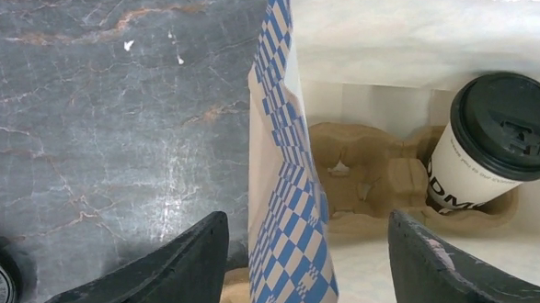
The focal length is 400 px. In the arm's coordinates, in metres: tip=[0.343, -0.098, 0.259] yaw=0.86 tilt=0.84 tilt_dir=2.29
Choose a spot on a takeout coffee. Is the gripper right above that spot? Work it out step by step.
Takeout coffee: at (504, 144)
Where the gripper would land: (268, 176)
Offset right in the picture ≈ 0.159 m
Offset up in the picture ≈ 0.030 m
Picture right, in the arm's axes = (cos(yaw), sin(yaw)) = (cos(0.86), sin(0.86)) = (0.652, 0.758)
Picture up, in the arm's axes = (-sin(yaw), cos(yaw)) = (-0.758, 0.652)
Move = offset right · picture right + offset up · picture up = 0.159 · (0.652, 0.758) + 0.030 · (-0.758, 0.652) = (0.081, 0.140) m
New position = tip + move = (0.343, -0.098) + (0.081, 0.140) = (0.424, 0.042) m
Length of the move = √(0.081² + 0.140²) = 0.162 m
Lined up (within 0.02 m)? 0.162 ≥ 0.02, so no
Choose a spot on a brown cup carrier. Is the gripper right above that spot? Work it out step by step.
Brown cup carrier: at (372, 164)
Where the gripper would land: (268, 176)
Offset right in the picture ≈ 0.101 m
Offset up in the picture ≈ 0.012 m
Picture right, in the arm's axes = (cos(yaw), sin(yaw)) = (cos(0.86), sin(0.86)) = (0.652, 0.758)
Picture up, in the arm's axes = (-sin(yaw), cos(yaw)) = (-0.758, 0.652)
Move = offset right · picture right + offset up · picture up = 0.101 · (0.652, 0.758) + 0.012 · (-0.758, 0.652) = (0.057, 0.084) m
New position = tip + move = (0.343, -0.098) + (0.057, 0.084) = (0.400, -0.014) m
Length of the move = √(0.057² + 0.084²) = 0.102 m
Lined up (within 0.02 m)? 0.102 ≥ 0.02, so no
